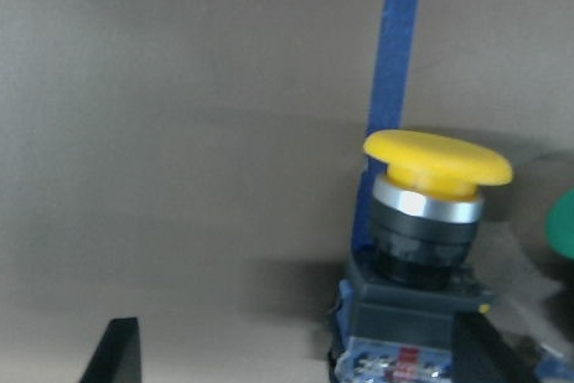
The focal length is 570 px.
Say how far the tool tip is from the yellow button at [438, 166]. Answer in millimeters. About 62 mm from the yellow button at [438, 166].
